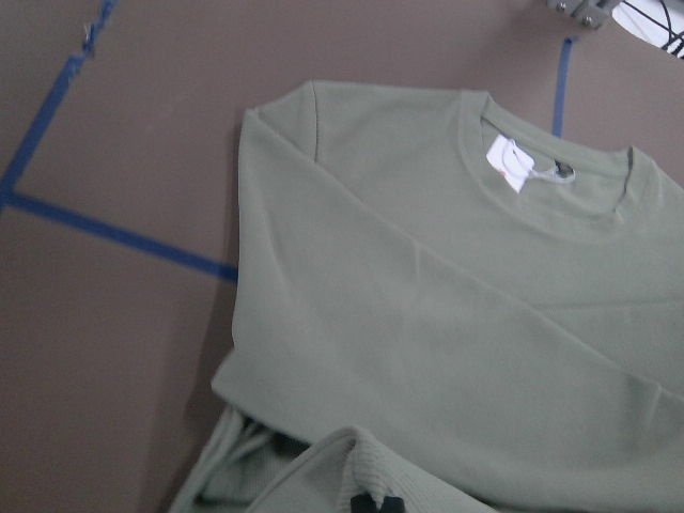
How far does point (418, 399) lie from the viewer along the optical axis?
0.347 metres

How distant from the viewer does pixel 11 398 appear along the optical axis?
0.290 meters

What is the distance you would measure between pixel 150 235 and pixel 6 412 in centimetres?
13.4

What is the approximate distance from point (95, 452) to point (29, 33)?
29.7cm

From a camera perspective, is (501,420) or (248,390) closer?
(248,390)

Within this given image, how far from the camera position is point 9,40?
0.352m

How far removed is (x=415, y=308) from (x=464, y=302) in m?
0.041

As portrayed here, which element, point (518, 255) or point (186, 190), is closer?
point (186, 190)

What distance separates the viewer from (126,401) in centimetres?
30.6

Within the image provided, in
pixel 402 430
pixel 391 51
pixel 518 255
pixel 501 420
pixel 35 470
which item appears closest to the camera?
pixel 35 470

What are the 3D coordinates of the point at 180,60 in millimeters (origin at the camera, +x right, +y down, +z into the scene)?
(-126, -154, 386)

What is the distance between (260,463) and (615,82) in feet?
1.650

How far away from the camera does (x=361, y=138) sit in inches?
15.98

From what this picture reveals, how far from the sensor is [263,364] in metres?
0.333

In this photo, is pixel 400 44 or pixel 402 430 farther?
pixel 400 44

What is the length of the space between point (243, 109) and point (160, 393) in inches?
8.63

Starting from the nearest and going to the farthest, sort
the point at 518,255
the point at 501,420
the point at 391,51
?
1. the point at 501,420
2. the point at 518,255
3. the point at 391,51

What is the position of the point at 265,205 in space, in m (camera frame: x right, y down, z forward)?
(-0.057, -0.039, 0.369)

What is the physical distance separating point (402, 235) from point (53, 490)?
11.00 inches

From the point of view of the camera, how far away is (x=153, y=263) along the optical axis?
33.5 cm

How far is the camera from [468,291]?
0.384 meters

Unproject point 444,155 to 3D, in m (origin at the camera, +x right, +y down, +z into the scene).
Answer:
(0.087, -0.088, 0.423)

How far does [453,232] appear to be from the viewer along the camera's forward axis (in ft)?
1.318
